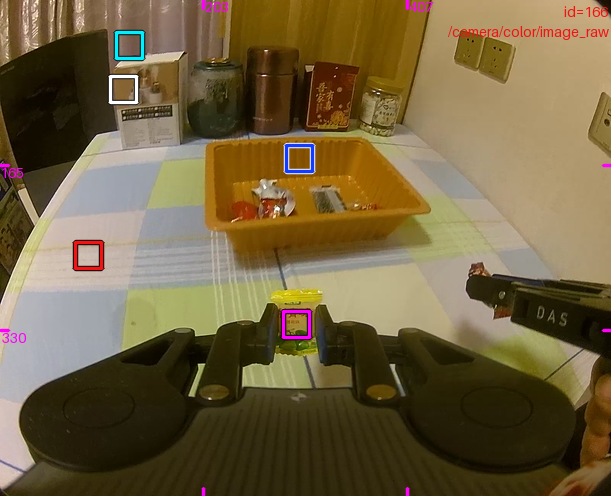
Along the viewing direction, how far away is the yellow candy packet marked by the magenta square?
0.148 m
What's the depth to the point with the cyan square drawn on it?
0.963 m
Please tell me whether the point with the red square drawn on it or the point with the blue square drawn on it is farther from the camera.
The point with the blue square drawn on it
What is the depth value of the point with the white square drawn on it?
0.409 m
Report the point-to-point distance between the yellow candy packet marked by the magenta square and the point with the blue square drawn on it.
0.354 m
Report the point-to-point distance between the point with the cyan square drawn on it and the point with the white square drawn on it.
0.998 m
